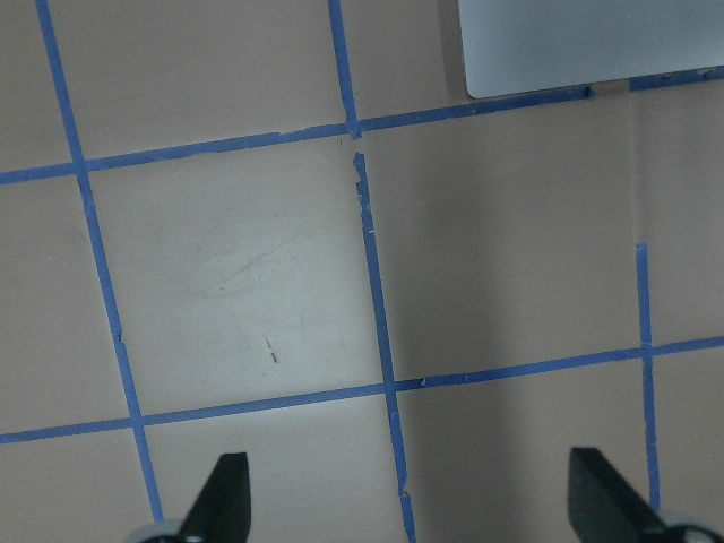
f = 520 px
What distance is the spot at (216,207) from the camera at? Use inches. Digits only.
18.2
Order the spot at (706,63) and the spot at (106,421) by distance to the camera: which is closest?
spot at (706,63)
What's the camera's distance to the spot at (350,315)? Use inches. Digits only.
19.0
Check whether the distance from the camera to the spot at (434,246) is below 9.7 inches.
No
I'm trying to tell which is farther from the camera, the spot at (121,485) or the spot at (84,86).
spot at (121,485)
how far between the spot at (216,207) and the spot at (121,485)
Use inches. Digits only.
11.6
